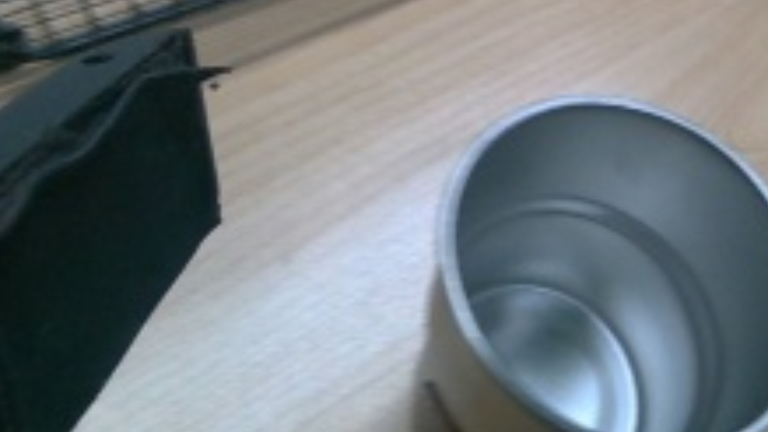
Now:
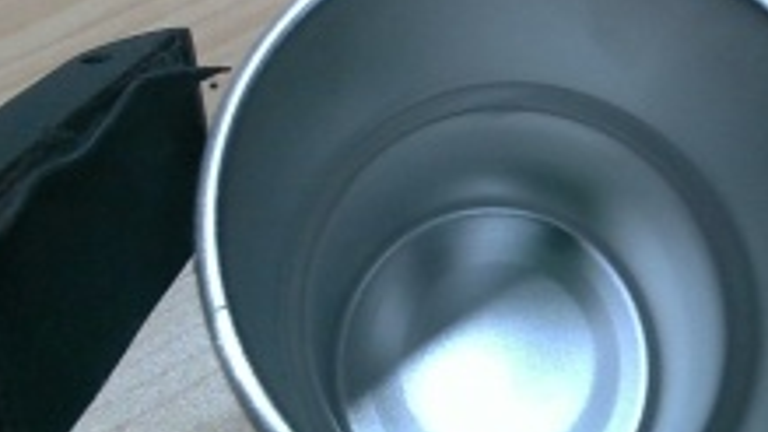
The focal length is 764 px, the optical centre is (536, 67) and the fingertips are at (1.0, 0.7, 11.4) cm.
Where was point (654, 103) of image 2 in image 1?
[651, 212]
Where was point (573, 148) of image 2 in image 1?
[591, 241]
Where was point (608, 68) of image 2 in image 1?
[622, 188]
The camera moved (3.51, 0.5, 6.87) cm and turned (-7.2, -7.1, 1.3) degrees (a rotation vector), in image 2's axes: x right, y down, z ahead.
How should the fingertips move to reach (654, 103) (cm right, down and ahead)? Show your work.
Match in image 1: (651, 212)
Lens distortion: small
Without the rotation = (651, 212) rotated by (7.2, 7.1, -1.3) degrees = (750, 113)
Disparity in x = 750 − 654 = 96 px
Pixels from centre = 750 − 536 = 214 px
Depth = (focal length × move right − pixels from centre × move ahead) / disparity = (764 × 3.51 − 214 × 6.87) / 96 = (2681.64 − 1470.18) / 96 = 1211.46 / 96 = 12.6 cm
Right of the camera = (x − centre x) × depth / focal length = (654 − 536) × 12.6 / 764 = 1.9 cm
Down from the camera = (y − centre y) × depth / focal length = (103 − 67) × 12.6 / 764 = 0.6 cm
From the fingertips = (right, down, depth) − fingertips = (1.9, 0.6, 12.6) − (1.0, 0.7, 11.4) = (0.9, -0.1, 1.2) cm
Would closing now pinch that exact spot? maybe
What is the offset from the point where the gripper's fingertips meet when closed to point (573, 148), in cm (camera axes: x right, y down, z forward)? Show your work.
Match in image 1: (591, 241)
Lens distortion: small
Without the rotation = (591, 241) rotated by (7.2, 7.1, -1.3) degrees = (688, 142)
Disparity in x = 688 − 573 = 115 px
Pixels from centre = 688 − 536 = 152 px
Depth = (focal length × move right − pixels from centre × move ahead) / disparity = (764 × 3.51 − 152 × 6.87) / 115 = (2681.64 − 1044.24) / 115 = 1637.4 / 115 = 14.2 cm
Right of the camera = (x − centre x) × depth / focal length = (573 − 536) × 14.2 / 764 = 0.7 cm
Down from the camera = (y − centre y) × depth / focal length = (148 − 67) × 14.2 / 764 = 1.5 cm
From the fingertips = (right, down, depth) − fingertips = (0.7, 1.5, 14.2) − (1.0, 0.7, 11.4) = (-0.3, 0.8, 2.8) cm
Would closing now pinch that exact spot? no
